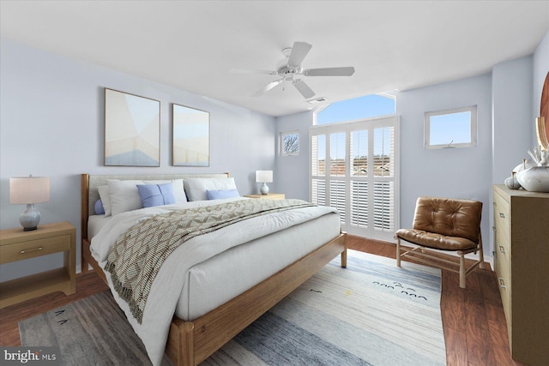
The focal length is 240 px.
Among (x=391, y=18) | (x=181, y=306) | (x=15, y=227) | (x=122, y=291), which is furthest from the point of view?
(x=15, y=227)

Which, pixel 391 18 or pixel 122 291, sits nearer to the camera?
pixel 122 291

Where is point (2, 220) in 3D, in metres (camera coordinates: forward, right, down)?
(2.33, -2.68, 0.37)

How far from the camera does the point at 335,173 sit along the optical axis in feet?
14.9

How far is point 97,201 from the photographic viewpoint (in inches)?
111

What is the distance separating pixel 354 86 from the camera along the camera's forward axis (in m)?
3.56

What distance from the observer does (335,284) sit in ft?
8.20

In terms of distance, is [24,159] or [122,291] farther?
[24,159]

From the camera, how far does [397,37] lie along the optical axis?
2256 mm

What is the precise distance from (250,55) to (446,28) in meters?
1.86

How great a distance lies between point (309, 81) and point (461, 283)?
9.86 feet

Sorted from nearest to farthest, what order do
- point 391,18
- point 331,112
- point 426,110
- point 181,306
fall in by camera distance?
point 181,306
point 391,18
point 426,110
point 331,112

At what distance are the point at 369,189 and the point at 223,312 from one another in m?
3.45

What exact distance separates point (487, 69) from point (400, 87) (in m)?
0.99

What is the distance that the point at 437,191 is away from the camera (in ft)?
11.6

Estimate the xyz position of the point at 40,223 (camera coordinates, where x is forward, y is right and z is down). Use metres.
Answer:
(2.55, -2.52, 0.43)

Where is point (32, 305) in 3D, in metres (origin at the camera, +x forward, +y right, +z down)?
(2.12, -2.17, 1.10)

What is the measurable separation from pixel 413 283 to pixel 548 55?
2492 millimetres

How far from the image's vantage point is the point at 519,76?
2693 millimetres

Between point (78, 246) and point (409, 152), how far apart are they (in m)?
4.69

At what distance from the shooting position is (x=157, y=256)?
4.67 ft

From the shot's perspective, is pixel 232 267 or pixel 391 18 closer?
pixel 232 267

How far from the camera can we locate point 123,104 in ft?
10.0
